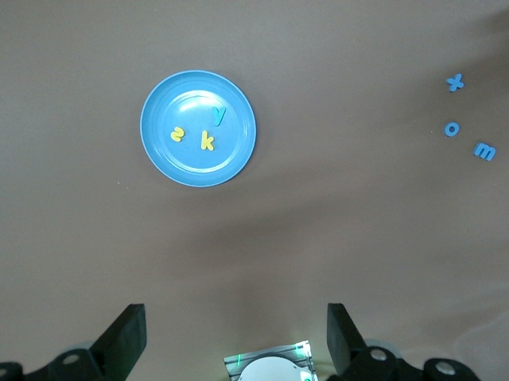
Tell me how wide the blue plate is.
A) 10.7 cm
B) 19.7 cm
B)
